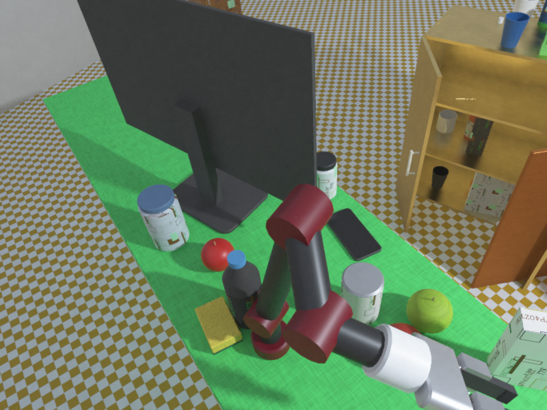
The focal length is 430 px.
(1) At what distance from the camera does the phone at <353, 235> appear? [cm]
Solution: 94.9
(2) What is the direct line distance between the phone at <353, 235> and pixel <98, 83>? [cm]
Solution: 111.7
(3) What's the depth of the sponge at <219, 325> in this frame? [cm]
Solution: 80.1
(4) Determine whether pixel <210, 264> is positioned at a distance of less than 130 centimeters from the camera. Reply YES or NO.
Solution: YES
(5) How distant is the monitor at <216, 96> from the jar at <327, 173>? [cm]
Solution: 31.0
(6) Estimate the distance between the camera and the monitor at <216, 96>. [cm]
Solution: 81.1
